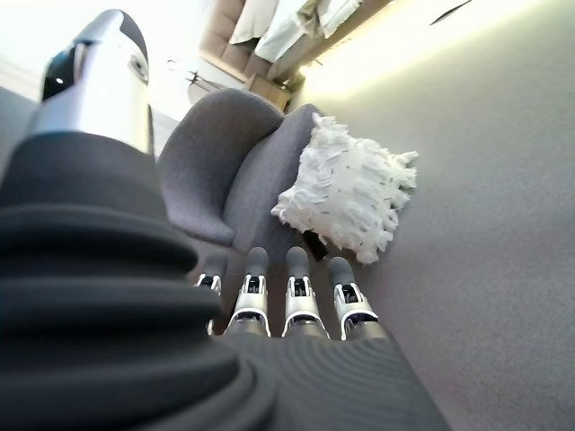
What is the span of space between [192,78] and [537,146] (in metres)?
2.337

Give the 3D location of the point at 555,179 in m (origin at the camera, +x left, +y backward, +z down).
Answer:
(-0.645, -0.634, -0.052)

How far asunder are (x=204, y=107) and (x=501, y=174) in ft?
3.740

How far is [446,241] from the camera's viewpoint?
77.8 centimetres

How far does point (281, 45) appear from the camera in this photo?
215.5 cm

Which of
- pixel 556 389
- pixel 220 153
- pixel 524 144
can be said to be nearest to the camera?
pixel 556 389

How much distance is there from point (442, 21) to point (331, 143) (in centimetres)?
79.8

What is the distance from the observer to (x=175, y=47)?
237.4 centimetres

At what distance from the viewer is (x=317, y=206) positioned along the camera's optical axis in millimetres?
858

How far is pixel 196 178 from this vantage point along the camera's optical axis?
144.4 centimetres

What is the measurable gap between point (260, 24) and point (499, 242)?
2.266 metres

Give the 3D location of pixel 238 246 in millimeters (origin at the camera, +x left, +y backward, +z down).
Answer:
(105, -1017, 165)

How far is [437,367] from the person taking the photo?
0.673 m

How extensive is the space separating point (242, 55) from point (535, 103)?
2.256 meters

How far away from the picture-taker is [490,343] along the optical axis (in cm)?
60.8

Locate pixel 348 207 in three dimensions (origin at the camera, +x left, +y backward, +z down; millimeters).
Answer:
(-251, -864, 19)

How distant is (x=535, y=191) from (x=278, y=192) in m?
0.662

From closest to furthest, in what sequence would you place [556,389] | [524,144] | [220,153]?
[556,389]
[524,144]
[220,153]

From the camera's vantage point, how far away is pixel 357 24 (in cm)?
145.7

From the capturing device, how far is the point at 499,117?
0.795 m

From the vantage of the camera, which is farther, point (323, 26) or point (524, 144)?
point (323, 26)

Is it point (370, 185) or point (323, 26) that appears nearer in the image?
point (370, 185)

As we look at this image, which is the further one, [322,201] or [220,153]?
[220,153]
